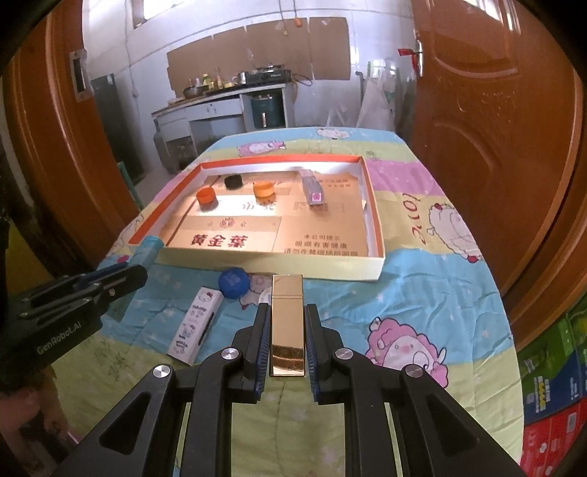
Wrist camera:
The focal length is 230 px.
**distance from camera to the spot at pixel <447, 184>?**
Seen from the camera, the spot at pixel <447, 184> lies at a depth of 0.644 m.

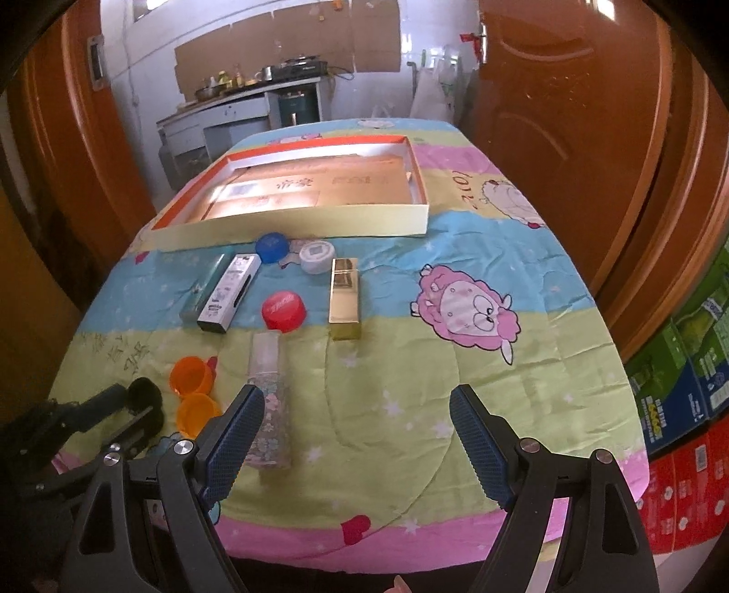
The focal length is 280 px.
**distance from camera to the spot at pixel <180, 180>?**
Seen from the camera, the spot at pixel <180, 180> lies at a depth of 1.715 m.

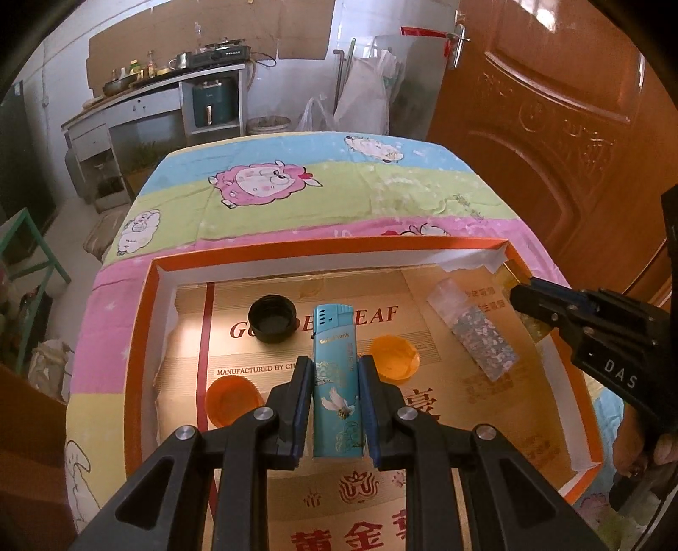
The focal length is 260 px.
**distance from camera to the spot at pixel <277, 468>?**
Seen from the camera, the spot at pixel <277, 468> lies at a depth of 0.063 m.

